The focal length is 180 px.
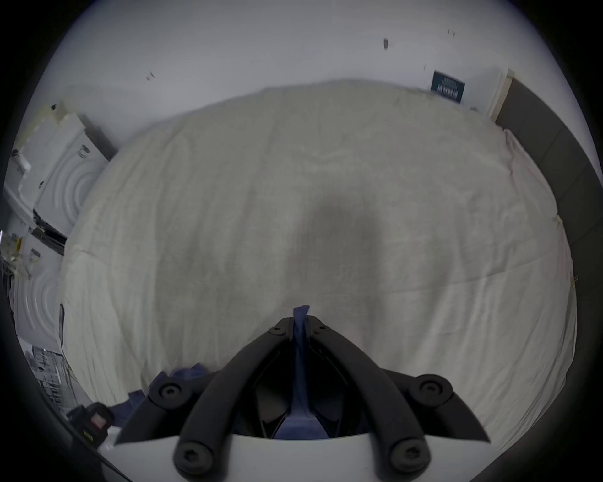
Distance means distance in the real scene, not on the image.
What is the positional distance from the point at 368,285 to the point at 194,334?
223 millimetres

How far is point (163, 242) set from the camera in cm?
24.2

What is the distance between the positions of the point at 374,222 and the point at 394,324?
12.6 cm

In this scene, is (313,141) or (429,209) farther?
(313,141)

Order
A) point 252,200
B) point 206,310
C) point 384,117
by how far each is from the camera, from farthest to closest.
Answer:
point 384,117 → point 252,200 → point 206,310

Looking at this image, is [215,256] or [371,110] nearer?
[215,256]

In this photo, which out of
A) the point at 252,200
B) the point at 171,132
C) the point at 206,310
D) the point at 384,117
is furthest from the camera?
the point at 171,132

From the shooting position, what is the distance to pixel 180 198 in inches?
11.01

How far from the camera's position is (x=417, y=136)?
283 millimetres

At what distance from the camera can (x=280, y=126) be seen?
33.5 cm

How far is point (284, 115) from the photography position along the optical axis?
358 mm

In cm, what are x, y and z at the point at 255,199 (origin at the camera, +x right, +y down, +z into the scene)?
(-6.8, -6.2, 25.3)

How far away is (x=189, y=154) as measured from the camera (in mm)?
345

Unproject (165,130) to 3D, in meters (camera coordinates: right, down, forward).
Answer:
(-0.542, -0.443, 0.484)

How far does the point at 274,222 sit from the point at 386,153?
8.94 inches

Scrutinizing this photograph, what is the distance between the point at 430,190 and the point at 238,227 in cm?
29.4

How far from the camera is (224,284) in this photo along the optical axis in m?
0.205

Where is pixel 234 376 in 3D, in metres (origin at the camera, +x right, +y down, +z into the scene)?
(-0.024, 0.049, 0.050)

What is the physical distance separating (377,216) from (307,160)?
14.7cm

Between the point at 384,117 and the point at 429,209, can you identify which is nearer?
the point at 429,209

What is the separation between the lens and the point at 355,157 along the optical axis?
0.266 metres

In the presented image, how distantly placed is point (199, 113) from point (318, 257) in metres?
0.707

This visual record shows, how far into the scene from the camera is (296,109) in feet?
1.207
